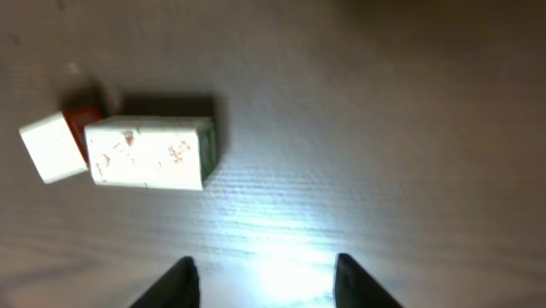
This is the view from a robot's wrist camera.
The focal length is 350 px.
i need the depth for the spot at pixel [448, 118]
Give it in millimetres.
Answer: 180
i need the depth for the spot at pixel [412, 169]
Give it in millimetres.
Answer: 190
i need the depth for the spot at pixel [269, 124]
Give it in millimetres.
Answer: 193
